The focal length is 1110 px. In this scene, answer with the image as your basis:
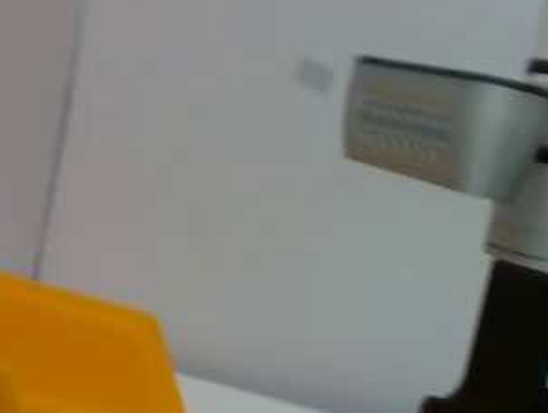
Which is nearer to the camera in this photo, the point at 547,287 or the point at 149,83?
the point at 547,287

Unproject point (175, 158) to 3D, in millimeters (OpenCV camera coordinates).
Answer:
(-81, -39, 929)

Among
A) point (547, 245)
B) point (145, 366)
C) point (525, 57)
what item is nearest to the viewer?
point (547, 245)

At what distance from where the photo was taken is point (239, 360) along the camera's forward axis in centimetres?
93.0

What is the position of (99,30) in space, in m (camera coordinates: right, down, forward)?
(-0.141, -0.144, 0.936)

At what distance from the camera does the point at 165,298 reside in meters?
0.941

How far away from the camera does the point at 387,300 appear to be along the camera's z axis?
2.945ft

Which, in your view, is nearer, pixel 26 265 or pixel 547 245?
pixel 547 245

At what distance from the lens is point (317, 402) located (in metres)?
0.917

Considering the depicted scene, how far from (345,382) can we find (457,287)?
12.2 centimetres

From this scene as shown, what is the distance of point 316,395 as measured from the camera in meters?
0.917

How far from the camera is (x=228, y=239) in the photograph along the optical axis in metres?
0.924

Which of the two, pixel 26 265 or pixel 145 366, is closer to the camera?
pixel 145 366

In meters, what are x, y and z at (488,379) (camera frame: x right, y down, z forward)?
(0.094, 0.076, 0.482)

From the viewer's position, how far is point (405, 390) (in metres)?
0.900

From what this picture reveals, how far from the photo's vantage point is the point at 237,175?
917 mm

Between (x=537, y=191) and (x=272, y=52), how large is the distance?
468 millimetres

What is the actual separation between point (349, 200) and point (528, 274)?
0.434 metres

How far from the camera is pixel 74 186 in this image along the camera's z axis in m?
0.953

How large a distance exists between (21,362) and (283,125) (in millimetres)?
362

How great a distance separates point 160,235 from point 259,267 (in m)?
0.088

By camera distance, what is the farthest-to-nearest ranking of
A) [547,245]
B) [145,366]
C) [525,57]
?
1. [525,57]
2. [145,366]
3. [547,245]

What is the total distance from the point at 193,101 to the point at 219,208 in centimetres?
8.9
